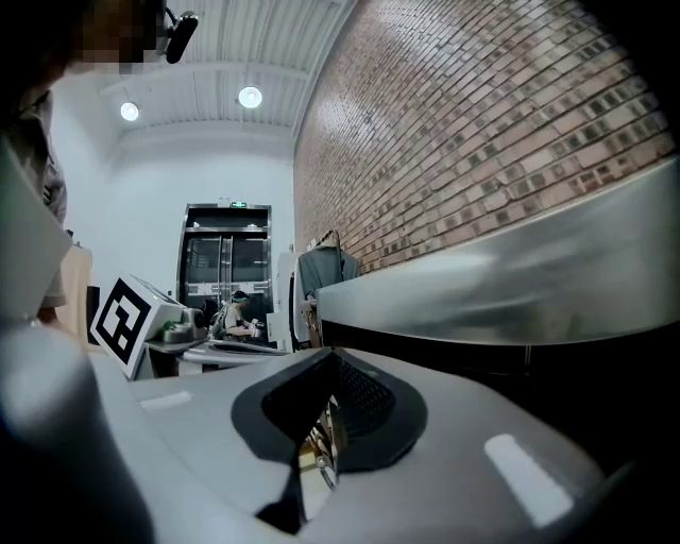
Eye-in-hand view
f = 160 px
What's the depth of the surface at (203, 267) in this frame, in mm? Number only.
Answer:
2708
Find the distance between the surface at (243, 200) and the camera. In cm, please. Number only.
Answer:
311.0
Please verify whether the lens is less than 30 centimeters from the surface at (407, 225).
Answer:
no
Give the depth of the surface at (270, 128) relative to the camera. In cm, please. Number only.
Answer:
364.0
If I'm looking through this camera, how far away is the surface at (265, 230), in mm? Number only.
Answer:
3277
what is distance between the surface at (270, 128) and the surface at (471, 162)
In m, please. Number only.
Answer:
5.540
